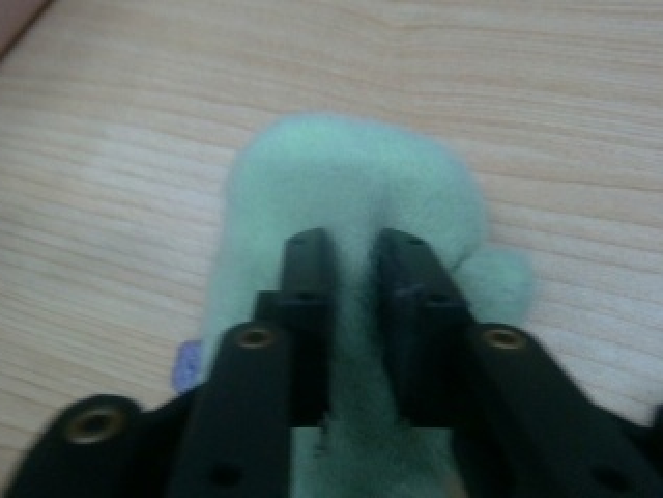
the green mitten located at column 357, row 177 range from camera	9.4 cm.
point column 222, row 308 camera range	9.9 cm.
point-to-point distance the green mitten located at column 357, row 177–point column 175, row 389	6.4 cm.
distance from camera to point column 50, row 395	11.6 cm.
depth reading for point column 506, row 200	13.4 cm.
